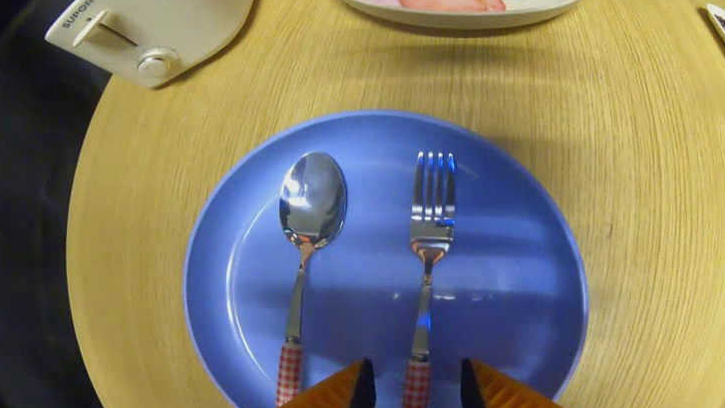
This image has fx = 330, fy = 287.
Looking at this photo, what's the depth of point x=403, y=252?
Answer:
Around 6.5 in.
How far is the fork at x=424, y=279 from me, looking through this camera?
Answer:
The depth is 6.1 in.
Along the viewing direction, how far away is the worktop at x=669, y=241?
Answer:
Roughly 4.9 in from the viewpoint.
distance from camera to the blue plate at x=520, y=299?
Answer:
Roughly 5.5 in.
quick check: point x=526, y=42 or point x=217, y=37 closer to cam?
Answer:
Point x=526, y=42 is nearer.
